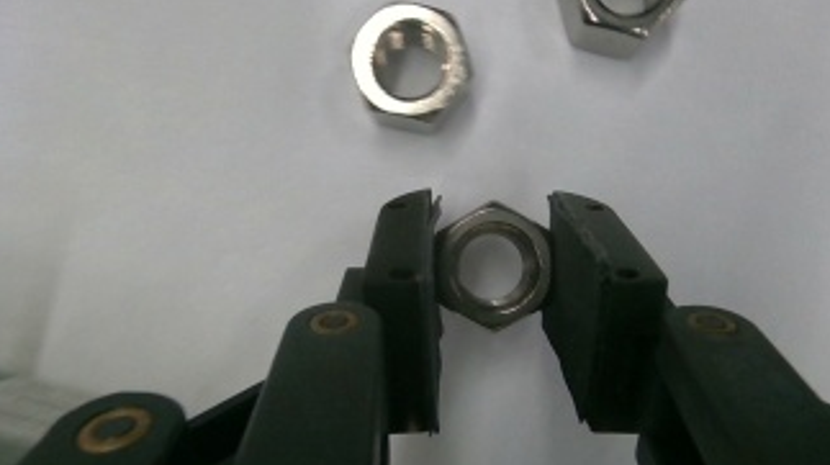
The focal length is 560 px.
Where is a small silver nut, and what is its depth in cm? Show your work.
Position in the image: (404, 26)
Endpoints: (353, 66), (471, 66)
Span in the image = 471 - 353 = 118 px
Physical span ~ 2.2 cm
Distance from the camera = focal length * physical span / span in the image = 560 * 2.2 / 118 = 10.4 cm
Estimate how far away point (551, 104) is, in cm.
11.5
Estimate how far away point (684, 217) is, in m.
0.12
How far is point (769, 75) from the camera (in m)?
0.12
